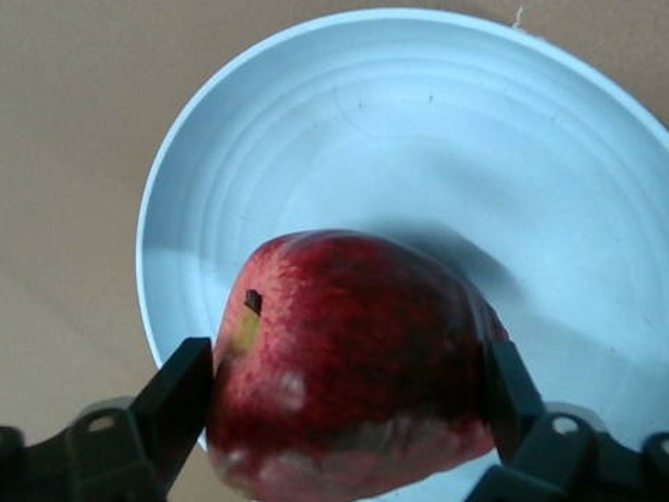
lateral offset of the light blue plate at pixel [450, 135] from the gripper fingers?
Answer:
Right 0.031 m.
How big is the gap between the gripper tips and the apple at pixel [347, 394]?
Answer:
0.037 m.
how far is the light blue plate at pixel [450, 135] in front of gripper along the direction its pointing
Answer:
0.014 m.
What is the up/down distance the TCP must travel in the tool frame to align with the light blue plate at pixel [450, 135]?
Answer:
Up 0.072 m.
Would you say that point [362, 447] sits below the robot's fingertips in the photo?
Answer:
Yes.
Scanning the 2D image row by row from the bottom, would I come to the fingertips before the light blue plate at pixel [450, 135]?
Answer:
Yes.
